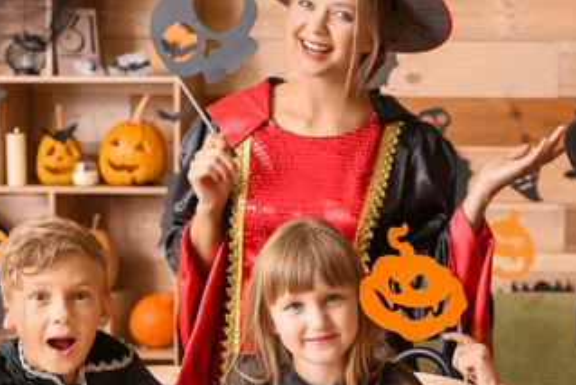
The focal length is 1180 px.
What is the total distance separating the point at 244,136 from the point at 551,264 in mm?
1968

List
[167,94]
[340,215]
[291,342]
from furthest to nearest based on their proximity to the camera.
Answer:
1. [167,94]
2. [340,215]
3. [291,342]

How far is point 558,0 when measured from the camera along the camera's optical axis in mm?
4062

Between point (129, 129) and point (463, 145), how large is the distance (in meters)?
1.17

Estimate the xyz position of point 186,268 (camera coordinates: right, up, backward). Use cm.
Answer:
(-20, -15, -241)

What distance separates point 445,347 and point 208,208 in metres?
0.62

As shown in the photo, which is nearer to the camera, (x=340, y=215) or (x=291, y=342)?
(x=291, y=342)

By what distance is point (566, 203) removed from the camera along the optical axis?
13.4 ft

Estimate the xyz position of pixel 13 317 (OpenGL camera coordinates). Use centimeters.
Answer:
(-48, -22, -212)

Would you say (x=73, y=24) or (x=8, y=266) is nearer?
(x=8, y=266)

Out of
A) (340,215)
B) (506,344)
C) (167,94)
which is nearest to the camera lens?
(340,215)

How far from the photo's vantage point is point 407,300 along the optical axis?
1788 millimetres

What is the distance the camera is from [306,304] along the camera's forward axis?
193 cm

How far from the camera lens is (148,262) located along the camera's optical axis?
14.2 feet

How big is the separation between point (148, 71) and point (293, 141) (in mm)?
1826

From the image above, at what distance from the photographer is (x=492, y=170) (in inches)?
85.3

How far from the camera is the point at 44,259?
206 cm

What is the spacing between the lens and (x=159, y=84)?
4107 millimetres

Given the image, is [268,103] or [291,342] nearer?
[291,342]

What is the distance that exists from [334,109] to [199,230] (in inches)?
14.6

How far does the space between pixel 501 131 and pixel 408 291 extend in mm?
2412

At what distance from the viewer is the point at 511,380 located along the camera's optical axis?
3.54 m

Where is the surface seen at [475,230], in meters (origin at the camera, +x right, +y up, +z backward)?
(0.37, -0.07, -2.29)
